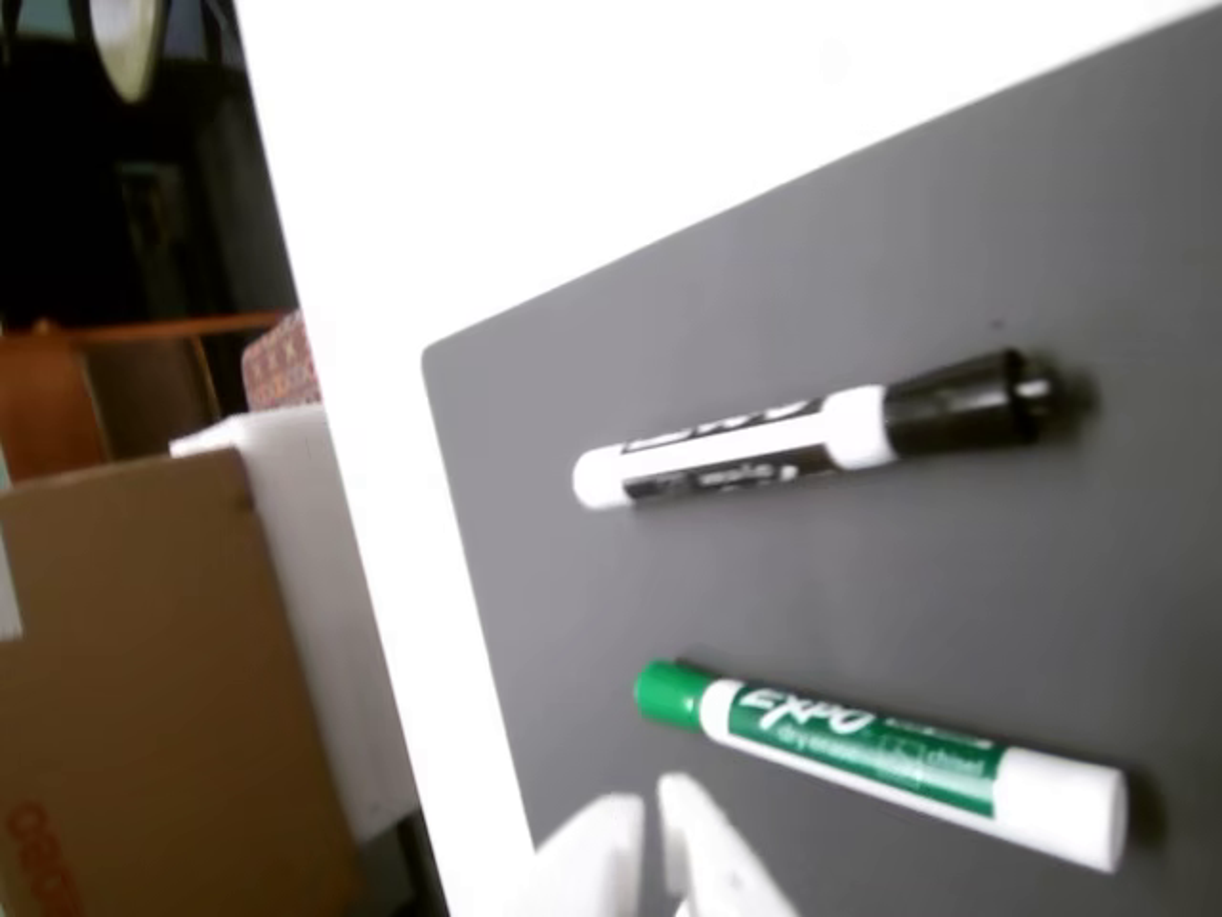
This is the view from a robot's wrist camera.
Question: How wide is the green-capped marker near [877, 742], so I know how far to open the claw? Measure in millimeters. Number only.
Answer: 18

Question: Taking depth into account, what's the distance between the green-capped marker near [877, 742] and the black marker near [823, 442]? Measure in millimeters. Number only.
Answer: 69

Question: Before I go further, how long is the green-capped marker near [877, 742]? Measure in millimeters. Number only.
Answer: 117

